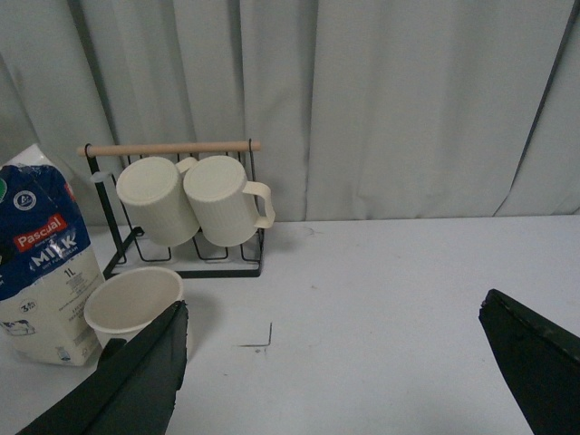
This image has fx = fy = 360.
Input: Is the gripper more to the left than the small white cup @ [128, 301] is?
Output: No.
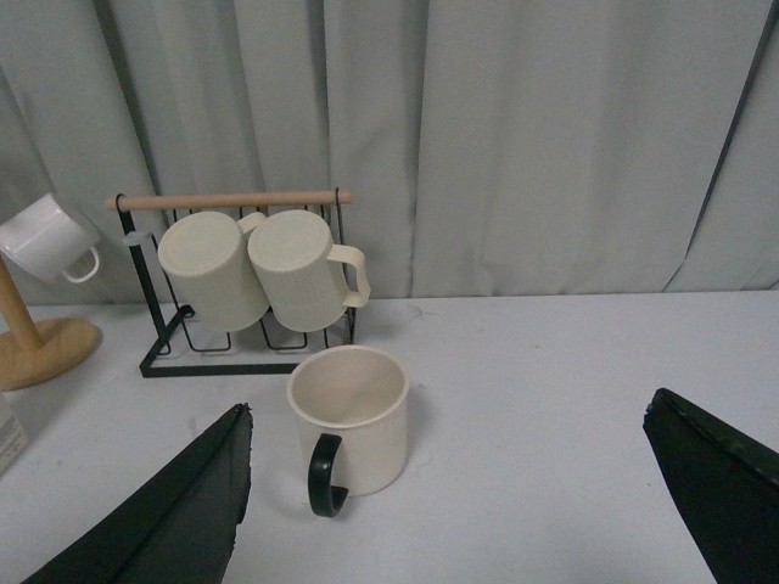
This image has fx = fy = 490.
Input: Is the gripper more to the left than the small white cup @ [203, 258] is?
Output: No.
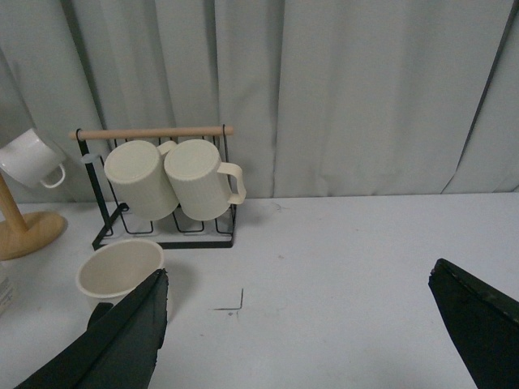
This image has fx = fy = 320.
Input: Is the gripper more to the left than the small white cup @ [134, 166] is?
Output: No.
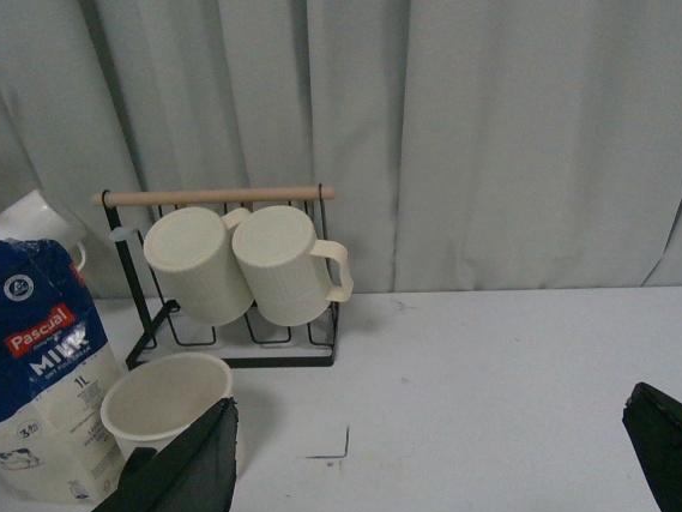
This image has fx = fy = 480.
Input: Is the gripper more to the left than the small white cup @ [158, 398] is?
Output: No.
